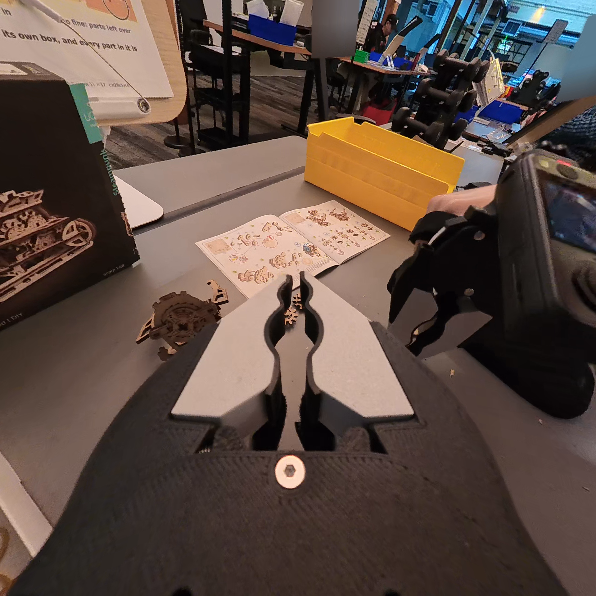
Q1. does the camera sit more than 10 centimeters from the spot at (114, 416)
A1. Yep.

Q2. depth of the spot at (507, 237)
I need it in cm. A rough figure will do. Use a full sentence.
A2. The depth of the spot at (507, 237) is 13 centimeters.

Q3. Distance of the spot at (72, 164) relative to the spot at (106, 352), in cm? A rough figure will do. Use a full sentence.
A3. The Euclidean distance from the spot at (106, 352) to the spot at (72, 164) measures 16 centimeters.

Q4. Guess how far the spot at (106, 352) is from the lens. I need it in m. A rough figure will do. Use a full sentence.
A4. The camera is separated from the spot at (106, 352) by 0.22 meters.

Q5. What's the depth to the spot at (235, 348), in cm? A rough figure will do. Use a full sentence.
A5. The distance from the camera to the spot at (235, 348) is 8 centimeters.

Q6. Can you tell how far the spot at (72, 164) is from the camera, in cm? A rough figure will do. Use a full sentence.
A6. Seen from the camera, the spot at (72, 164) lies at a depth of 20 centimeters.

